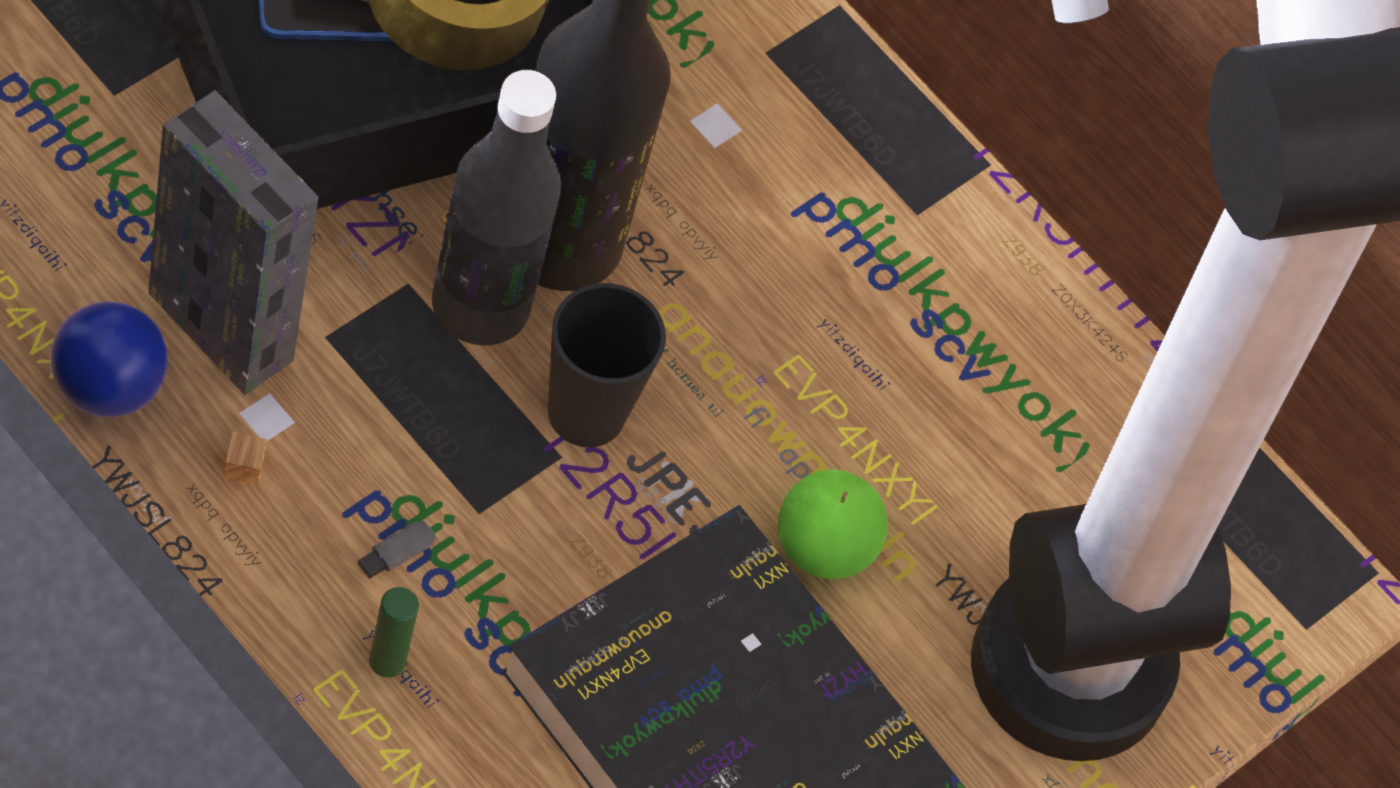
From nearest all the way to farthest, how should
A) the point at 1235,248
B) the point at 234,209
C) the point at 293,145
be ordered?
the point at 1235,248
the point at 234,209
the point at 293,145

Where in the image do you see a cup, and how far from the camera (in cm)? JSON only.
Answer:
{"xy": [601, 361], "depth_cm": 245.8}

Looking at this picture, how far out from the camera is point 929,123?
260.6 cm

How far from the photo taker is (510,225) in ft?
7.740

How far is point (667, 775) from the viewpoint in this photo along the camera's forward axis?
2325mm

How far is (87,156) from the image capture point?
2.498 metres

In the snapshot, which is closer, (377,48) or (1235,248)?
(1235,248)

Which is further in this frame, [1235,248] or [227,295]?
[227,295]

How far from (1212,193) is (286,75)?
0.742 meters

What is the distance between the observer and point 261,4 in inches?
100.68

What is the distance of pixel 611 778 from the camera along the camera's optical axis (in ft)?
7.607

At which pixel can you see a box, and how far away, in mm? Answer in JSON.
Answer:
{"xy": [230, 241], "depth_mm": 2321}

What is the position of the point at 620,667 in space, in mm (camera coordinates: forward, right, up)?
(2352, -45, -154)

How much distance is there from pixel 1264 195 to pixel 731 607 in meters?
0.557

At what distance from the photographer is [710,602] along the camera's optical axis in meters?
2.381

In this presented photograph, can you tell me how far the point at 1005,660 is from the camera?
2.394 meters

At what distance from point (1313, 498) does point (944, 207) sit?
28.9 centimetres

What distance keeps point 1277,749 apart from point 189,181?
130.0 centimetres

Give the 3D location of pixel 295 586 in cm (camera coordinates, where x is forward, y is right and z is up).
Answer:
(238.4, -23.1, -11.0)
